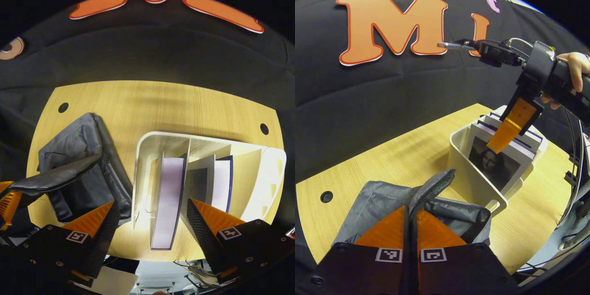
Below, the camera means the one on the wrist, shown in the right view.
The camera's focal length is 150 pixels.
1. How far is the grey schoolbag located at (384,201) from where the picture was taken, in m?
Approx. 0.368 meters.
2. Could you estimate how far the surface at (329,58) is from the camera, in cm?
Approx. 21.0 centimeters.
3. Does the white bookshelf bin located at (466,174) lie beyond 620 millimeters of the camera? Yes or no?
No.
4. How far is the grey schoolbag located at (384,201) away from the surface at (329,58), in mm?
Approx. 474 millimeters.
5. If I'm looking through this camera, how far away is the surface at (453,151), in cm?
Approx. 39.8 centimeters.
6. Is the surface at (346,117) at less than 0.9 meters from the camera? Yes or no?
Yes.
